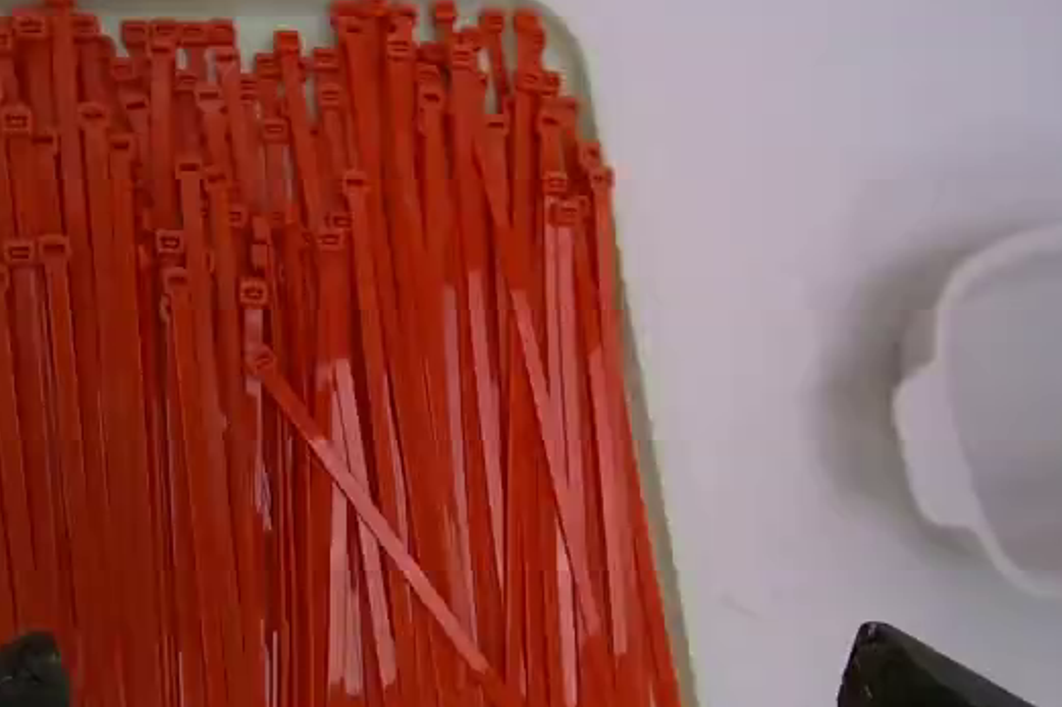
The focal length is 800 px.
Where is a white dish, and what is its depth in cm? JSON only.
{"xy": [1007, 416], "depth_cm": 35.4}
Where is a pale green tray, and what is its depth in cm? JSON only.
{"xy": [553, 37], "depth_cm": 31.0}
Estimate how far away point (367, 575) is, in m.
0.263
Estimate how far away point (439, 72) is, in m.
0.287
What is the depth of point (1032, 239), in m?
0.323
